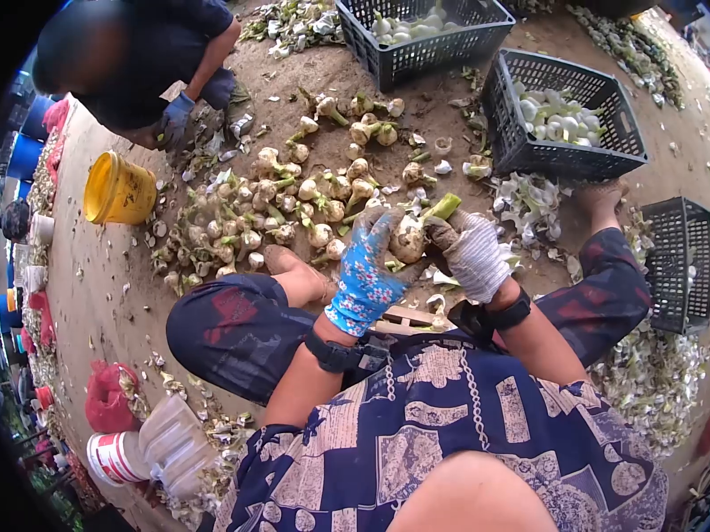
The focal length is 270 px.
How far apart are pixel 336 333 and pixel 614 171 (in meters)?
0.871

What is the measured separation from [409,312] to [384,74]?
0.644 meters

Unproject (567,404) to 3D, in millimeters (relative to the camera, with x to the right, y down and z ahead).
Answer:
(199, 134, 175)

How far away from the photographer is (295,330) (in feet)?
1.226

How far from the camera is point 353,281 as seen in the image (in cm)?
29.6

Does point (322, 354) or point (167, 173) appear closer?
point (322, 354)

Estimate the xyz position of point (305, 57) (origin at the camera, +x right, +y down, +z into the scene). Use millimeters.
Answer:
(-196, -724, 739)

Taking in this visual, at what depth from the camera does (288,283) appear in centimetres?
51.9

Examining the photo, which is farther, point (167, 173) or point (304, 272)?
point (167, 173)

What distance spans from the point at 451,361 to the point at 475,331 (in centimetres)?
5.8

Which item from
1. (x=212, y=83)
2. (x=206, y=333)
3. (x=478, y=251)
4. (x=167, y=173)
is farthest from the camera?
(x=167, y=173)

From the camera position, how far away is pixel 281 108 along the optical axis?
75.1 centimetres

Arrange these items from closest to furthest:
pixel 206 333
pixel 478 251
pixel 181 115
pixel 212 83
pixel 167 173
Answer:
pixel 478 251
pixel 206 333
pixel 181 115
pixel 212 83
pixel 167 173

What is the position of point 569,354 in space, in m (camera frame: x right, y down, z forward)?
(0.264, 0.112, 0.249)

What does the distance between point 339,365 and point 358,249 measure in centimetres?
14.1

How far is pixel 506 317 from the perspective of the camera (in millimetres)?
284

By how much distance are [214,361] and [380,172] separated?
60.0cm

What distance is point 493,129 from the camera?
62.2 centimetres

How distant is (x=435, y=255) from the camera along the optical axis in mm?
309

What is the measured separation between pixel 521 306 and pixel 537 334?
0.044 metres

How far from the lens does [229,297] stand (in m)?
0.336

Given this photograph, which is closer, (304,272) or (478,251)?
(478,251)

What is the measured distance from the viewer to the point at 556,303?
1.314 ft
